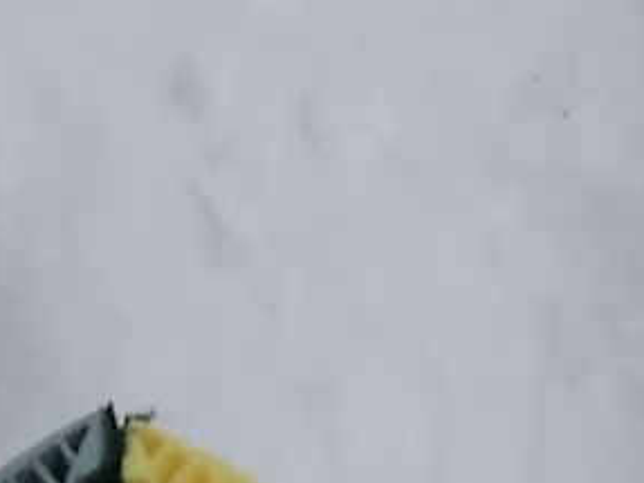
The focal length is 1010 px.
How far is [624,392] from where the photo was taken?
16.9 centimetres

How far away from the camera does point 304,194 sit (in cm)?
17.2

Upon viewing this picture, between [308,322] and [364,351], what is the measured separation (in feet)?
0.03

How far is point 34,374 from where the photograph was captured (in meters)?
0.17

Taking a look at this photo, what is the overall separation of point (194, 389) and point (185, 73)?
0.06 metres

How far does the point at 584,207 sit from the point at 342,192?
0.04 meters

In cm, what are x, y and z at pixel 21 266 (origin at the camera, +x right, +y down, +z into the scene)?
(-5.3, 0.4, 17.3)

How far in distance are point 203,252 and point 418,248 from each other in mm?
36

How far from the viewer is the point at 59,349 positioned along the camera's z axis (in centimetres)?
17.2

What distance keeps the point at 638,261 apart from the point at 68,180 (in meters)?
0.10

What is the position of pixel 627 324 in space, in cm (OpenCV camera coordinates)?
(4.8, 1.3, 17.0)

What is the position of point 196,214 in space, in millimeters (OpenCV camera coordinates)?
(-21, -5, 173)

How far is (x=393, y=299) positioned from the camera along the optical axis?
17.1 centimetres

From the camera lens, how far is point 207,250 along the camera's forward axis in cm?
17.2

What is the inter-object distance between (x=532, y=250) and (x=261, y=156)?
0.154ft

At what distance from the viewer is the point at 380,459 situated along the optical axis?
0.17 metres

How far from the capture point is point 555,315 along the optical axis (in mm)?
170

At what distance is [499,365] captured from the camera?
170 millimetres
